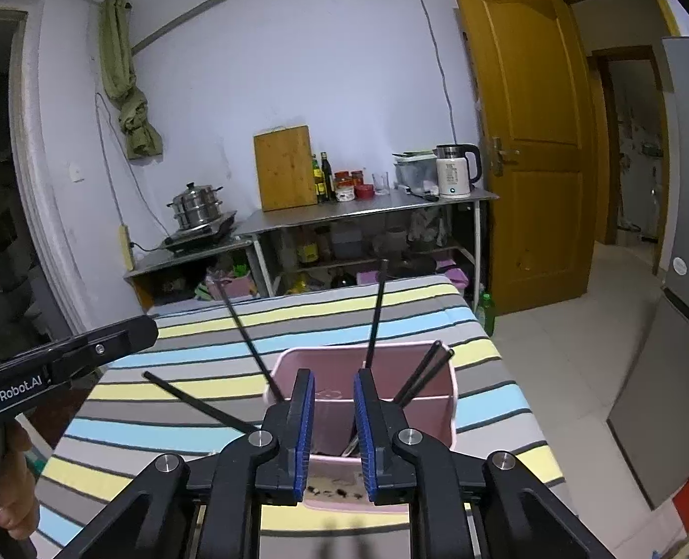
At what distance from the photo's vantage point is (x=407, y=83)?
1374mm

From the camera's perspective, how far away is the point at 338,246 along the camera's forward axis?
1.596 meters

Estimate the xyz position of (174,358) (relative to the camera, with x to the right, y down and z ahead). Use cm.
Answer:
(-33.0, 15.0, 51.8)

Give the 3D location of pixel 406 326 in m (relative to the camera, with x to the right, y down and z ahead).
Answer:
(0.105, 0.078, 0.509)

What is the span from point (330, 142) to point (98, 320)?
143.6 cm

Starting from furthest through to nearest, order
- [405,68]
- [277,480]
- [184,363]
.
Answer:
[405,68], [184,363], [277,480]

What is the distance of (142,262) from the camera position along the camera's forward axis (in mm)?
1322

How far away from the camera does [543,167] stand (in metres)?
1.233

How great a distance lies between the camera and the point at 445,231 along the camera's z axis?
1589 millimetres

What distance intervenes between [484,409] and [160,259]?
1470 millimetres

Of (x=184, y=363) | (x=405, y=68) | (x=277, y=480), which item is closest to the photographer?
(x=277, y=480)

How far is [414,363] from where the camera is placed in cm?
25.2

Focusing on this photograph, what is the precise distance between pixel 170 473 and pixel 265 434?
3.0 centimetres

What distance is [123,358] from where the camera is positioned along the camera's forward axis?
53.4cm

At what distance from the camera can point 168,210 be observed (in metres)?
1.575

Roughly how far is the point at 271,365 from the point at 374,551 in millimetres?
326

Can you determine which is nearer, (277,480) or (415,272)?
(277,480)

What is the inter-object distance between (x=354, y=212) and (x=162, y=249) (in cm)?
102.7

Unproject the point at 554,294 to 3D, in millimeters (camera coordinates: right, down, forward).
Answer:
(1270, 62, 1535)

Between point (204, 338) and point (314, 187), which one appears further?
point (314, 187)

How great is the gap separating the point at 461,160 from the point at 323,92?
0.797 m

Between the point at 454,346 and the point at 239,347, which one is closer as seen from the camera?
the point at 454,346

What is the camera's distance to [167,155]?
1461 millimetres
